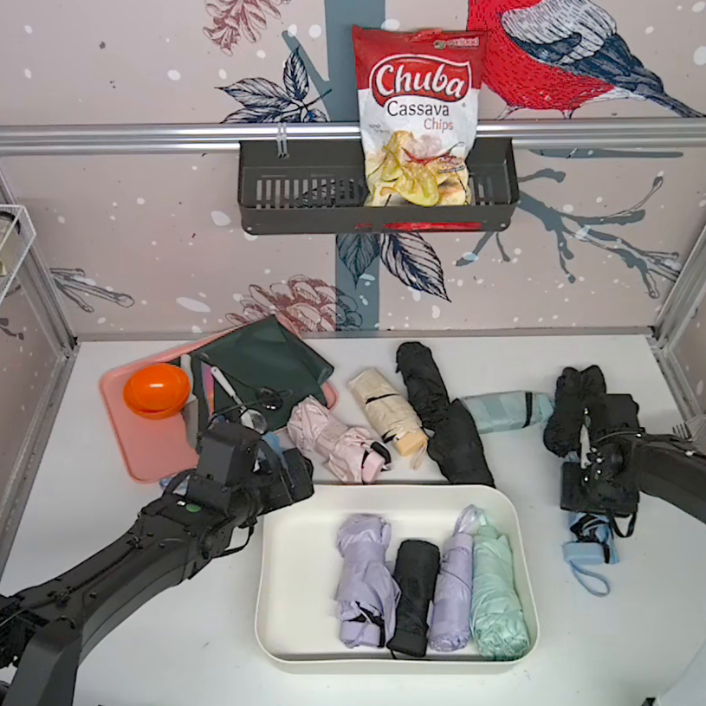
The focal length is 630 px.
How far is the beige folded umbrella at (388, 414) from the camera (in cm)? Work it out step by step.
Actual span ~ 18.3 cm
Opposite edges: (356, 373), (420, 454)
Span in pixels = sqrt((420 - 356)**2 + (454 - 373)**2) = 103 px
Distance = focal length * actual span / span in pixels = 630 * 18.3 / 103 = 111.9 cm
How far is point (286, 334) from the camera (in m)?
1.228
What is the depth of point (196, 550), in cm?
61.8
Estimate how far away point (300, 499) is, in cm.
81.0
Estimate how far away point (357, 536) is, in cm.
89.9
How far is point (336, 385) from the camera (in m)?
1.152
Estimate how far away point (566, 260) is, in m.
1.186
